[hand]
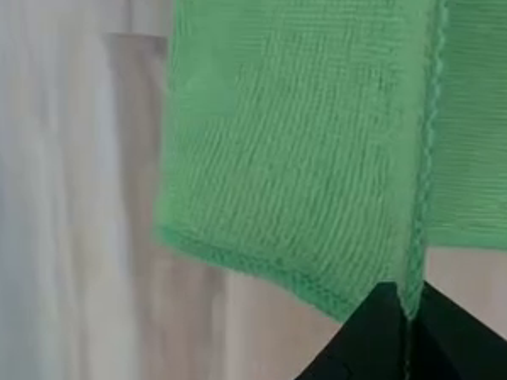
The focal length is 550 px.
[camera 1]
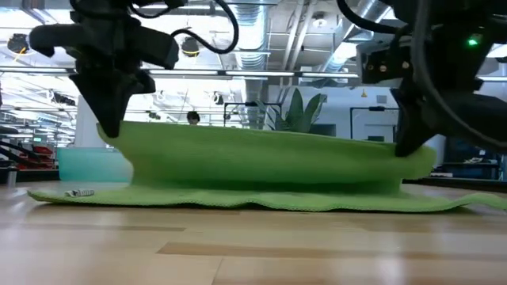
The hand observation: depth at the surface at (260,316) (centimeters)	19
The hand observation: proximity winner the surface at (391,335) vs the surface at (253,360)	surface at (391,335)
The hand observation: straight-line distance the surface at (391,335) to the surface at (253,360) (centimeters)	12
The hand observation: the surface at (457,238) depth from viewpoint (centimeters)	16
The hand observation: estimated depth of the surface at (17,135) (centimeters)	19
